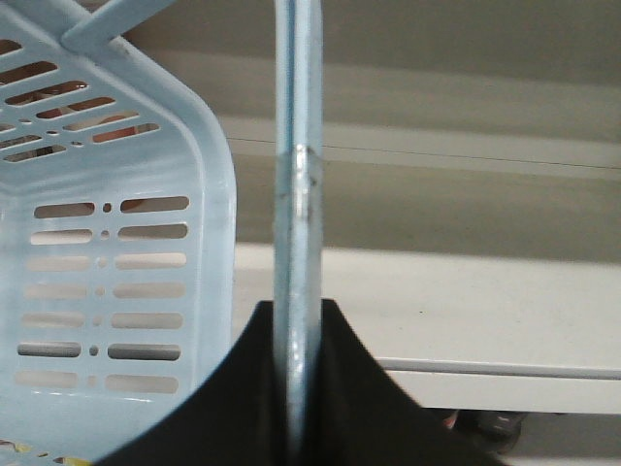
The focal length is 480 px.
- depth at the surface at <349, 278>: 40.7 cm
- deeper object, the surface at <78, 292> vs the surface at <493, 71>: the surface at <493, 71>
- 3D distance between the surface at <60, 116> and the surface at <422, 209>: 40.1 cm
- deeper of the surface at <441, 347> and the surface at <401, 421>: the surface at <441, 347>
- the surface at <422, 209> vs the surface at <60, 116> nearer camera: the surface at <60, 116>
